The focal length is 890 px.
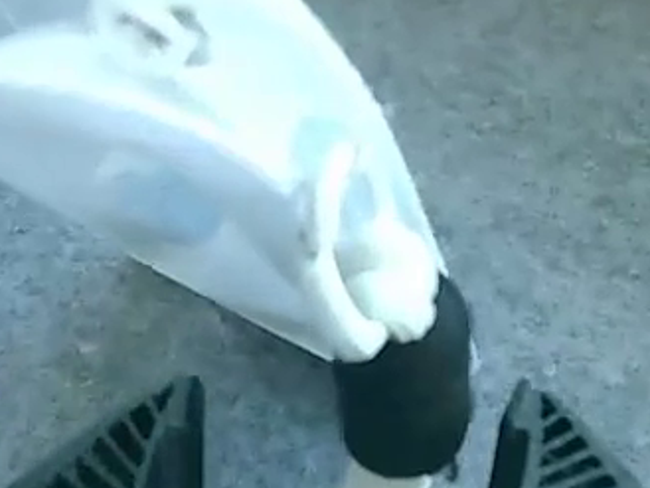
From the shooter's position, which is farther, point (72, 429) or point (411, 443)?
point (72, 429)

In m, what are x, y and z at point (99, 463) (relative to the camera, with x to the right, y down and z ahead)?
(-0.027, 0.026, 0.106)

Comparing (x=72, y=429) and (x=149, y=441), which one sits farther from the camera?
(x=72, y=429)

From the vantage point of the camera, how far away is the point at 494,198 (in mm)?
324

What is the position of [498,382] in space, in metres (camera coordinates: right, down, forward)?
(0.052, 0.041, 0.270)

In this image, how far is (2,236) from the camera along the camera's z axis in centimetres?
31.0

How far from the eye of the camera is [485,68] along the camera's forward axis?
0.38 metres

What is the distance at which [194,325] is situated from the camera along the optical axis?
0.28 metres

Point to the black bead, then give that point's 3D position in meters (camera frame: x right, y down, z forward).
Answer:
[406, 388], at (0.010, 0.019, 0.115)

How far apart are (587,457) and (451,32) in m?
0.30

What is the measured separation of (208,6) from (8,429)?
189mm

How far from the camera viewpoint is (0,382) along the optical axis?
0.878 feet

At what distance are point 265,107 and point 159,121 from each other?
1.3cm

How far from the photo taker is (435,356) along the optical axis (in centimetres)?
11.4

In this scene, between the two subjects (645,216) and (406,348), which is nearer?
(406,348)

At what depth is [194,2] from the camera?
106 millimetres

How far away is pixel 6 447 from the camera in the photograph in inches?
9.94

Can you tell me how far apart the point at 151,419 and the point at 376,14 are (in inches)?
12.50
